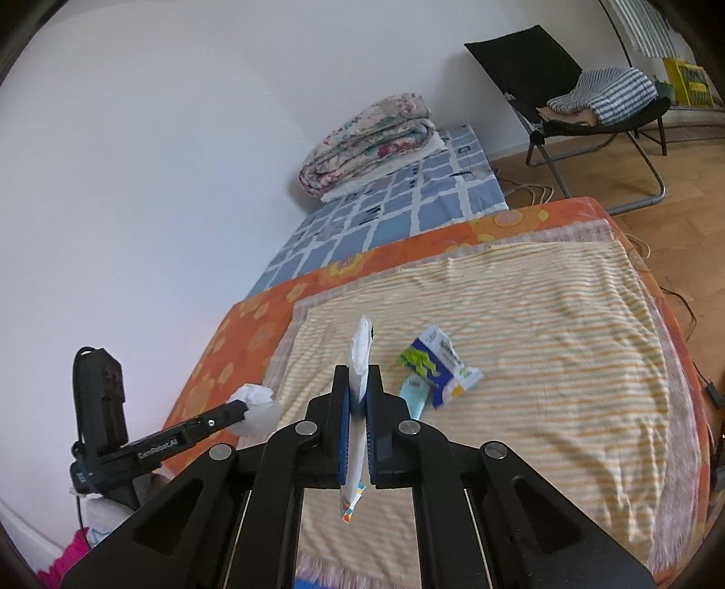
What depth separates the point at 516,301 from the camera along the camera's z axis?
323 mm

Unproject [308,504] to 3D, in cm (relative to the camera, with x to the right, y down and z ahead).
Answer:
(-5.8, 24.9, 27.0)

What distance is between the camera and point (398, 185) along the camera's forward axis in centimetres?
101.1

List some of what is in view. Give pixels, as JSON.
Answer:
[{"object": "flat white packet", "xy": [360, 358]}]

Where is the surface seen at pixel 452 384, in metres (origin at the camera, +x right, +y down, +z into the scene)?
(0.103, 0.090, 0.279)

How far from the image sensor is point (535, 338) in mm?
273

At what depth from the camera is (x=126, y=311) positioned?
0.666 metres

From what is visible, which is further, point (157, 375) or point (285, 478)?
point (157, 375)

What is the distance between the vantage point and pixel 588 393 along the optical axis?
19.5 cm

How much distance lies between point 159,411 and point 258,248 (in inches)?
31.53

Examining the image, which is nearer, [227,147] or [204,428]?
[204,428]

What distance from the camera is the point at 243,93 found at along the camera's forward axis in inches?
46.98

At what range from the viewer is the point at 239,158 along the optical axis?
1.148 meters

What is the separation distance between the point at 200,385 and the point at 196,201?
0.720m

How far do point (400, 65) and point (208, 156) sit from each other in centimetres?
116.9

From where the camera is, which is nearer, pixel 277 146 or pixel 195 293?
pixel 195 293

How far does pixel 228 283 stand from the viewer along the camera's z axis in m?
1.026

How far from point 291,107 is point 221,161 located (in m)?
0.793
